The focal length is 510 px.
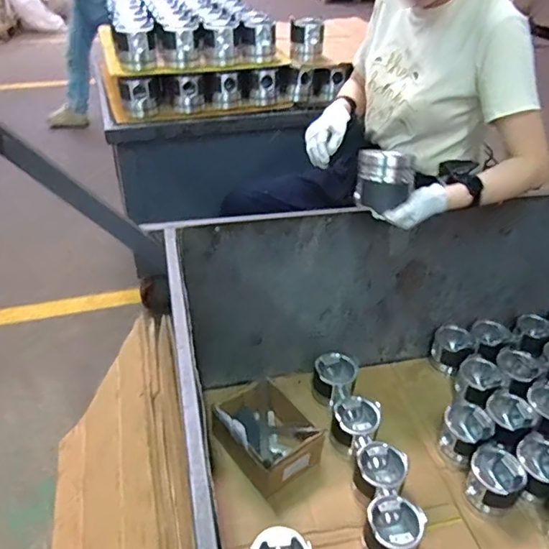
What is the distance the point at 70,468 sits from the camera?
1.236 m

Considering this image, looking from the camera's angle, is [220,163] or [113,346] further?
[113,346]

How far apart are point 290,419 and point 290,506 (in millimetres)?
171

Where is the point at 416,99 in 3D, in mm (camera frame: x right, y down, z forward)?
(293, -362, 1050)

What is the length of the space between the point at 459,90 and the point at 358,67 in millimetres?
315

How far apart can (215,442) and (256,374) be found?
196 mm

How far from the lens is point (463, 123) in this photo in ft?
3.534

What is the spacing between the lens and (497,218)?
1.219m

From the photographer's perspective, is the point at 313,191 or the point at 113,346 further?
the point at 113,346

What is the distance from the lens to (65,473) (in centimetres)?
124.7

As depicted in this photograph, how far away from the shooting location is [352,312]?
1201 mm

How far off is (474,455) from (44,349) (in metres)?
1.249

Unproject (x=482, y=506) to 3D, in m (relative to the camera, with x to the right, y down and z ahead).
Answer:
(0.402, 0.448, 0.981)

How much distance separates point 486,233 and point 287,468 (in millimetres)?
730

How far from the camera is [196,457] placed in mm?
566

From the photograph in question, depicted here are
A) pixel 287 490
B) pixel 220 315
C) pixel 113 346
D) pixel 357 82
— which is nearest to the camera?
pixel 287 490

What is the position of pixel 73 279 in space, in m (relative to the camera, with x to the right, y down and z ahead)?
(-0.769, 0.021, 1.945)

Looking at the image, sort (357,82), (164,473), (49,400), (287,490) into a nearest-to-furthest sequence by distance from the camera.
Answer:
(164,473) < (287,490) < (357,82) < (49,400)

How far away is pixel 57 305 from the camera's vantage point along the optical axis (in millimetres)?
1828

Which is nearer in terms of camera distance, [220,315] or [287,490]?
[287,490]

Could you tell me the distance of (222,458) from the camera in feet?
3.491

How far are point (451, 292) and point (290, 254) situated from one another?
16.86 inches

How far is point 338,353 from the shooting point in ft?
3.975
